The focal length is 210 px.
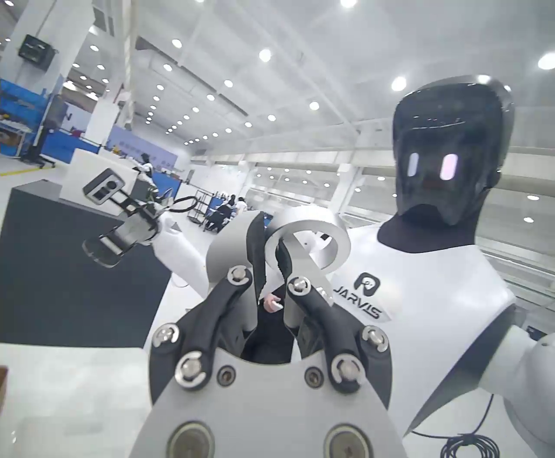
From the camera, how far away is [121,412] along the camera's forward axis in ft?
1.365

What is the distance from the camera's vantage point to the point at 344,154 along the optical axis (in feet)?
19.021

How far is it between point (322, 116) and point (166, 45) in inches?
166.56

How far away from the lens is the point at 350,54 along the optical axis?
3.369 metres

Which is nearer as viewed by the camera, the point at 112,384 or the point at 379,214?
the point at 112,384

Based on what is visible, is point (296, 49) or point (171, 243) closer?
point (171, 243)

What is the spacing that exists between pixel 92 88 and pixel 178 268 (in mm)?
8147

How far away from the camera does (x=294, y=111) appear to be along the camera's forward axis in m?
5.406

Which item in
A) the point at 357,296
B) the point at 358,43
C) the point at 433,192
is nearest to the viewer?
the point at 357,296

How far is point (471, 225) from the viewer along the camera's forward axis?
1.040 feet

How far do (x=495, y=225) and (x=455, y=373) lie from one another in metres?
7.151

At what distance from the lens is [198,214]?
6.462 meters

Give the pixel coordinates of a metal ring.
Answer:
[310,240]

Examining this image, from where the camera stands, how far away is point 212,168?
701.8cm

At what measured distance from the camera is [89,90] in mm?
5507

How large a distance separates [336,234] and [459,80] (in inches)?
12.68

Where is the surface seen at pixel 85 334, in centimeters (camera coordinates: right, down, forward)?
(-98.3, 54.3, 103.8)

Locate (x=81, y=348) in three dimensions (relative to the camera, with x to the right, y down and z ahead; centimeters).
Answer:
(-49.7, 30.8, 50.9)
